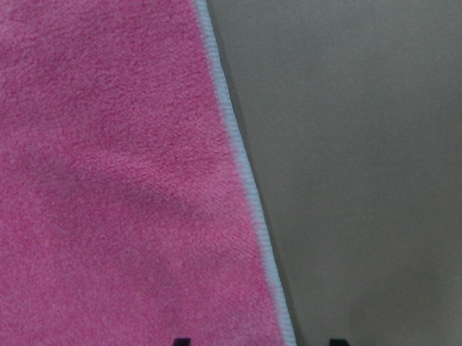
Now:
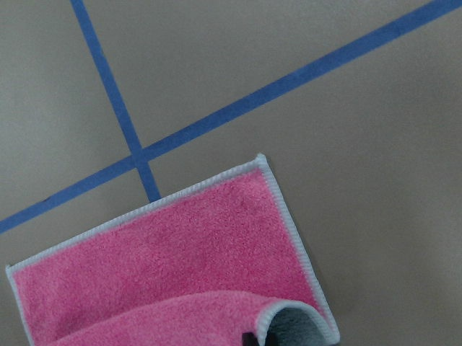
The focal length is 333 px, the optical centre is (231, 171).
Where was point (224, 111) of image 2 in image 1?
out of view
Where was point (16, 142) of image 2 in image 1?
out of view
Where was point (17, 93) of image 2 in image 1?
out of view
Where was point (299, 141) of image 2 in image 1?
out of view
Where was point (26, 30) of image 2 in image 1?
out of view
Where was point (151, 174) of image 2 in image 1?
out of view
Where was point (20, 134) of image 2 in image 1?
out of view
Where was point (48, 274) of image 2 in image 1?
out of view
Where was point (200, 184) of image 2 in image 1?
out of view
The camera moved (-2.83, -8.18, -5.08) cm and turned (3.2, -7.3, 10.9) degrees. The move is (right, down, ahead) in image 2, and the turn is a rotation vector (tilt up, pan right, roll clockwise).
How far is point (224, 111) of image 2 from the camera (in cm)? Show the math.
In image 1: out of view, so can't triangulate
Depth by eye ≈ 22.5 cm
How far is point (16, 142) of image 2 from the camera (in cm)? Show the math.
In image 1: out of view, so can't triangulate
Depth by eye ≈ 28.1 cm
